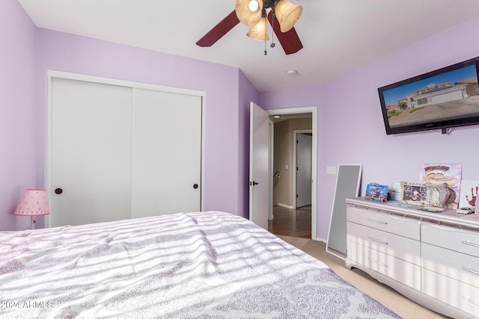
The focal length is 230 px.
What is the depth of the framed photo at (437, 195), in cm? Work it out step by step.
Edge pixels: (438, 184), (438, 211)
Real span ≈ 23.9 cm
Span in pixels = 211 − 184 = 27 px
Distance from the camera = focal length × real span ÷ span in pixels = 230 × 23.9 ÷ 27 = 203.6 cm
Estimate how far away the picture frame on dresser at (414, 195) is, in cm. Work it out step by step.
Edge pixels: (400, 193), (426, 193)
Real span ≈ 24.3 cm
Span in pixels = 426 − 400 = 26 px
Distance from the camera = focal length × real span ÷ span in pixels = 230 × 24.3 ÷ 26 = 215.0 cm
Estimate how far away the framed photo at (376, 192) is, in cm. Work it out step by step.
Edge pixels: (366, 190), (388, 194)
Real span ≈ 24.7 cm
Span in pixels = √((388 − 366)² + (194 − 190)²) = 22 px
Distance from the camera = focal length × real span ÷ span in pixels = 230 × 24.7 ÷ 22 = 258.2 cm
